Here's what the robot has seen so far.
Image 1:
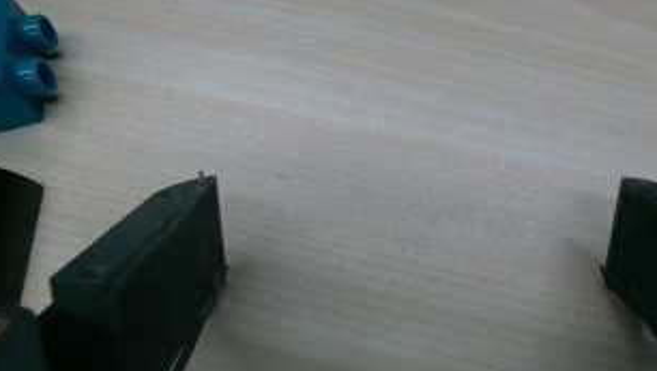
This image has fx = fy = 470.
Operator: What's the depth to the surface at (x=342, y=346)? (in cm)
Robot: 9.6cm
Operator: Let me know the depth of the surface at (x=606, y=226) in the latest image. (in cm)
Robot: 10.1cm
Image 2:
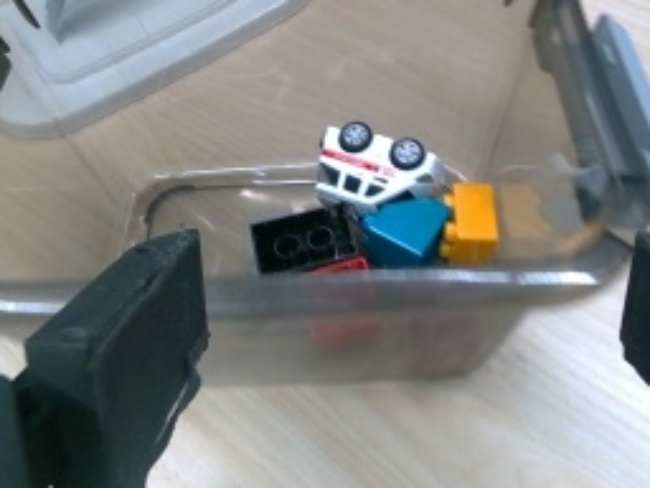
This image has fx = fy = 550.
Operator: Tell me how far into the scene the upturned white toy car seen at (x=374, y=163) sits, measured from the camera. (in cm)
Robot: 26.7cm
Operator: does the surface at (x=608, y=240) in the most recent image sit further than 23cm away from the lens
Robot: No
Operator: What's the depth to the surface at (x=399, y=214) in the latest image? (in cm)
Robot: 26.1cm
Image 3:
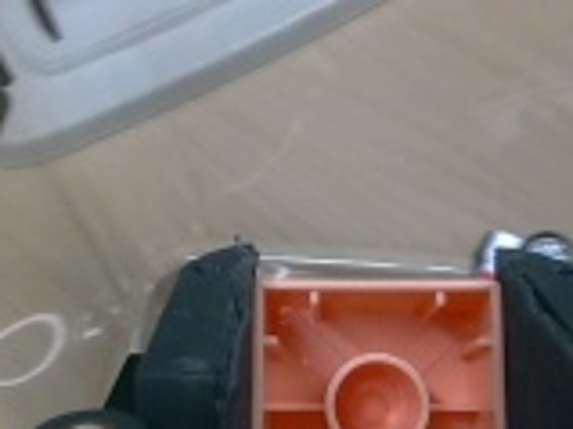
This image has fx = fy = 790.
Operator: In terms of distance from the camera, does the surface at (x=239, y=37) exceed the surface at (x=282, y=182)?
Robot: No
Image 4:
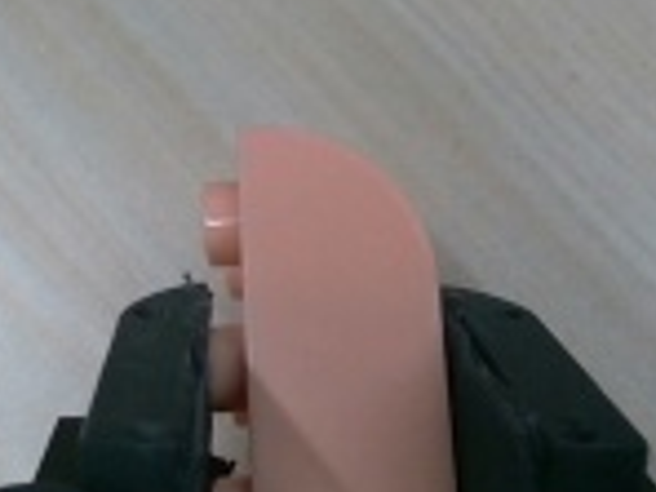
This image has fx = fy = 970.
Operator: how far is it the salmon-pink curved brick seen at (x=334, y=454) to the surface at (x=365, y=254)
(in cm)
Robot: 1.9cm
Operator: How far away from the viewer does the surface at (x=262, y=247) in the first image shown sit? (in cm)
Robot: 10.7cm
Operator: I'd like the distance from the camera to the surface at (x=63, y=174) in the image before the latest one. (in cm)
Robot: 22.5cm
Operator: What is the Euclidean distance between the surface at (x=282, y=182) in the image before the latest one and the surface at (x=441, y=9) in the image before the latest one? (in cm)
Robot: 8.8cm
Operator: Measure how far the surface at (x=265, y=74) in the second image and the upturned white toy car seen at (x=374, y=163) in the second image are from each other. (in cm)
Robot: 7.2cm
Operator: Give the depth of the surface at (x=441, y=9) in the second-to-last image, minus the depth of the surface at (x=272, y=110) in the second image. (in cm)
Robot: -10.2cm
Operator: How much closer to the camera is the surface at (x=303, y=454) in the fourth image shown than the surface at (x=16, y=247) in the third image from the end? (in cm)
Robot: 15.7cm
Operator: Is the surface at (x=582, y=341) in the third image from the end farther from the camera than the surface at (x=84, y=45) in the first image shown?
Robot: Yes
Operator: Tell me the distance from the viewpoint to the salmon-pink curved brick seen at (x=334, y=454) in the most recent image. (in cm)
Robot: 8.4cm
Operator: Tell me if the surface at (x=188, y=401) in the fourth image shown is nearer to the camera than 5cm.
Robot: No
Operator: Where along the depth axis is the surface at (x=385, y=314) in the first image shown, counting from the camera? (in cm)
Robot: 9.8cm
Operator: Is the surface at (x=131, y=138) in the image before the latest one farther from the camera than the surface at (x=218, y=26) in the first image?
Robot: Yes
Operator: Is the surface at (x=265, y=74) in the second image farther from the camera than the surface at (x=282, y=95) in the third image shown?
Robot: Yes
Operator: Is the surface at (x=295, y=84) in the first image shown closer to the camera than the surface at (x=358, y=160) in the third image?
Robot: Yes
